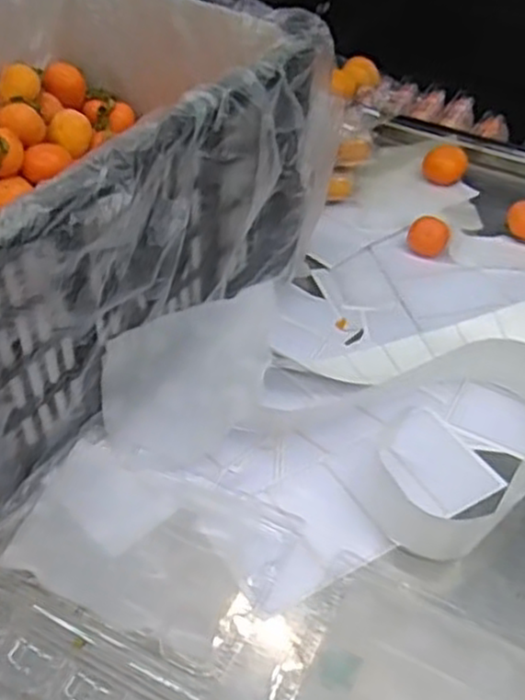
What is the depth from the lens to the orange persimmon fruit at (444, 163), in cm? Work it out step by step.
Edge pixels: (421, 165), (467, 165)
Actual size parallel to the image plane ~ 6.2 cm
Apparent size = 467 - 421 = 46 px
Focal length ~ 720 px
Depth = focal length * actual size / apparent size = 720 * 6.2 / 46 = 97.0 cm
